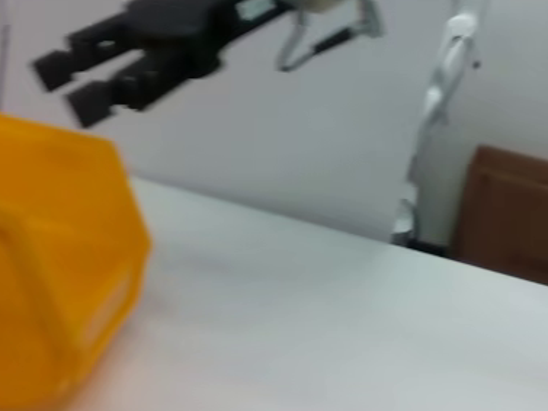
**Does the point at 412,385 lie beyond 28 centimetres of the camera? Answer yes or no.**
Yes.

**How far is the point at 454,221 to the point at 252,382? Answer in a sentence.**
distance from the point at 454,221 to the point at 252,382 is roughly 257.5 centimetres

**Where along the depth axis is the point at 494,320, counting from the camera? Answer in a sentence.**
The image puts the point at 494,320 at a depth of 70.3 centimetres.

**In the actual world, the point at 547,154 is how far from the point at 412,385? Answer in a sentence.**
The real-world distance between the point at 547,154 and the point at 412,385 is approximately 250.8 centimetres.

